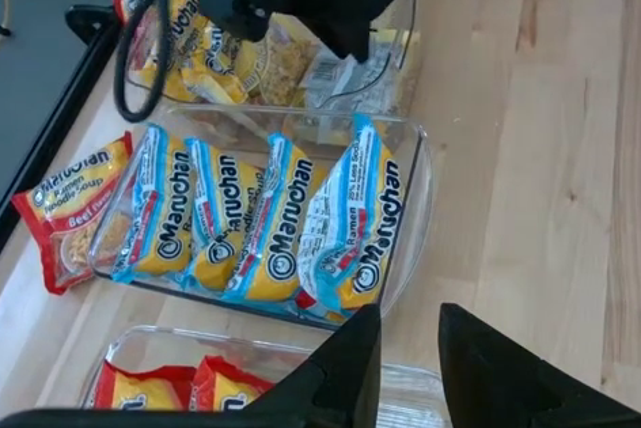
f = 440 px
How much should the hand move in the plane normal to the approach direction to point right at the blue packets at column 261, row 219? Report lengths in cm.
8.8 cm to the left and 3.8 cm down

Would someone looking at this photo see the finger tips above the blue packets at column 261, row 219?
no

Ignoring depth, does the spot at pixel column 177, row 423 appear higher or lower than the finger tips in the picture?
lower

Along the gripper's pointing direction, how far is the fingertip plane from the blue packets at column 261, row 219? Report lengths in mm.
210 mm

